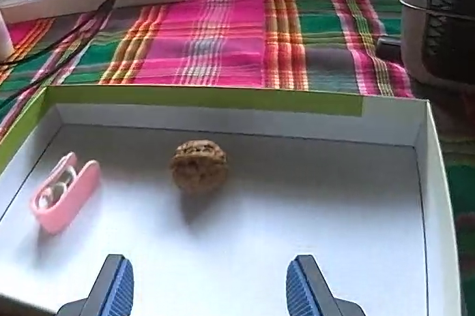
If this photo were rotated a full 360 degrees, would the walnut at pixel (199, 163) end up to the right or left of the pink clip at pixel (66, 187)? right
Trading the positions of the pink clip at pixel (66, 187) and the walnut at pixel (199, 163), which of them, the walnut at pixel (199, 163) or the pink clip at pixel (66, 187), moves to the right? the pink clip
